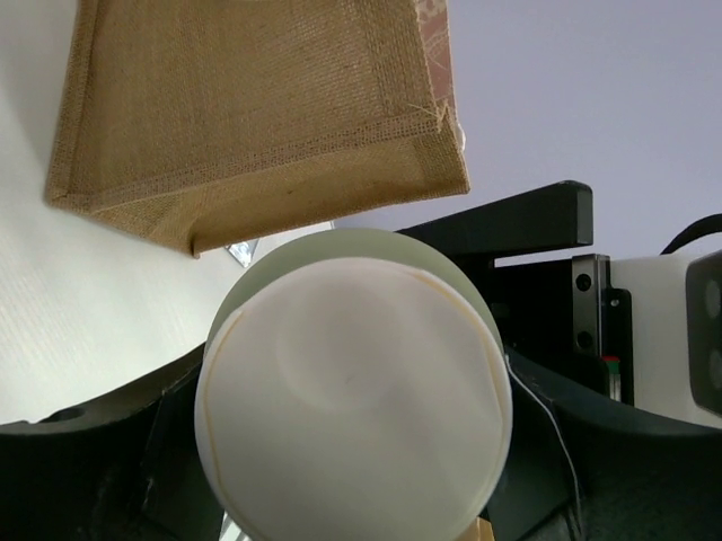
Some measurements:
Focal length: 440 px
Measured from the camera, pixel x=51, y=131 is 11.7 in away.
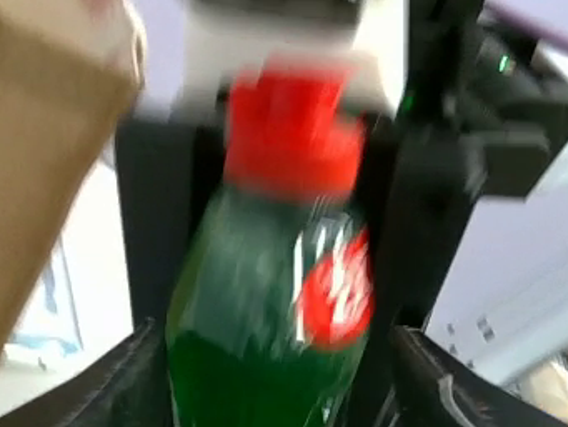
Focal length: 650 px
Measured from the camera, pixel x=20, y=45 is 10.7 in away.
